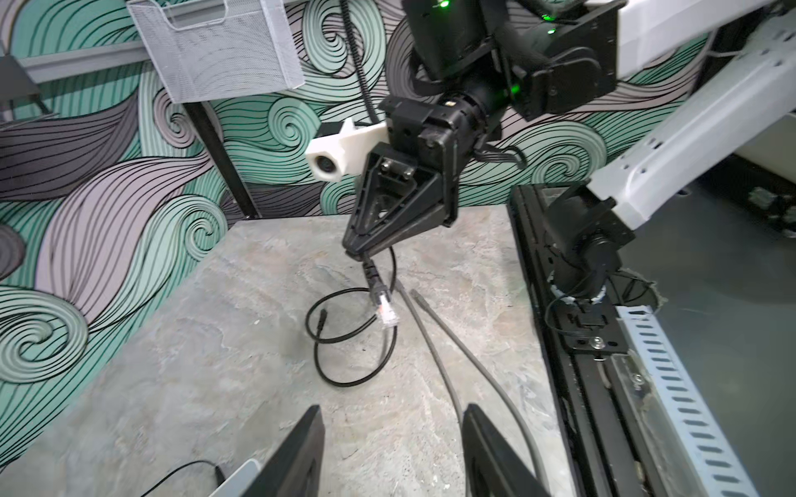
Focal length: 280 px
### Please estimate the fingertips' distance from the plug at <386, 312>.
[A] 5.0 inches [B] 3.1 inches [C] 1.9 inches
B

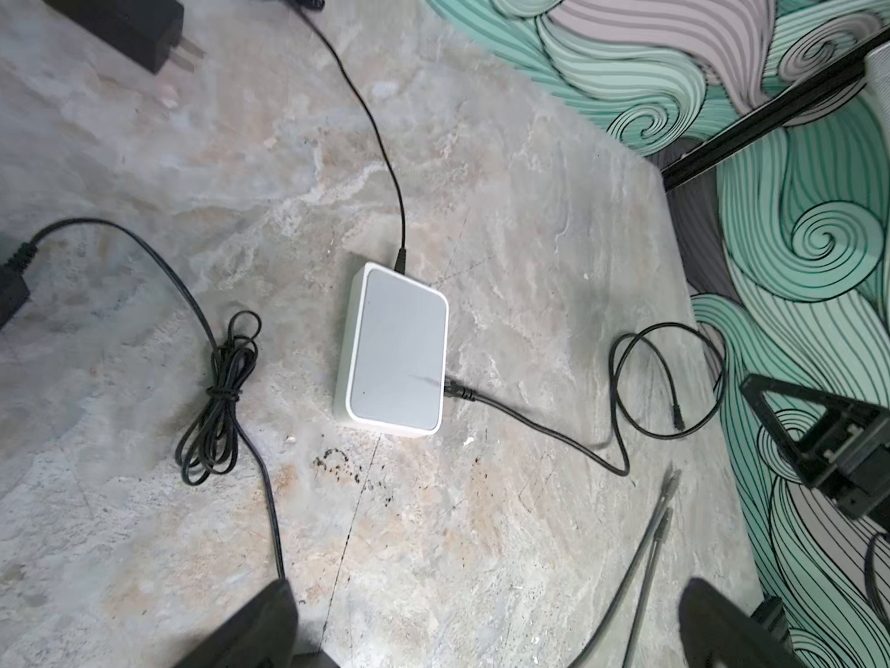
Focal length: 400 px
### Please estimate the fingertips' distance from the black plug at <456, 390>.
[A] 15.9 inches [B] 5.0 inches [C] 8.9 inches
C

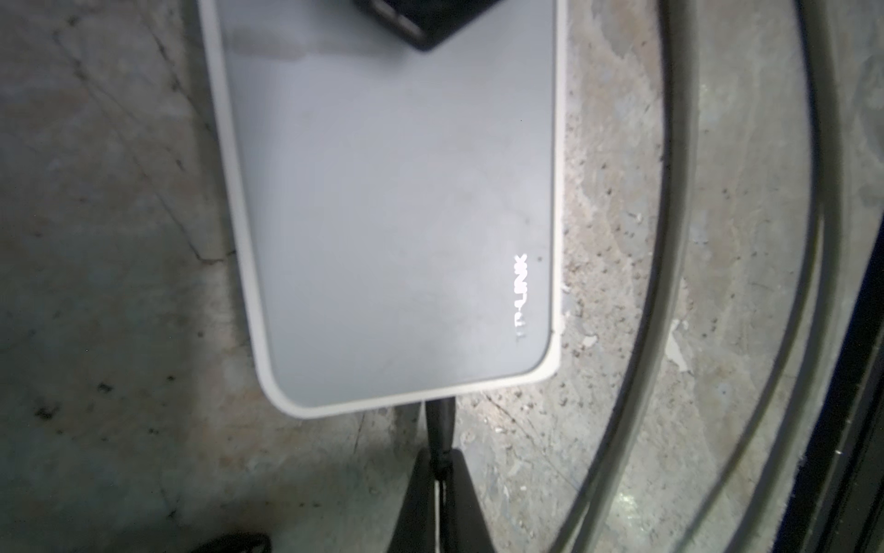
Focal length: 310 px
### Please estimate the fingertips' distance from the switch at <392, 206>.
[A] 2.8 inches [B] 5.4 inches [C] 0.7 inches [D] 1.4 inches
A

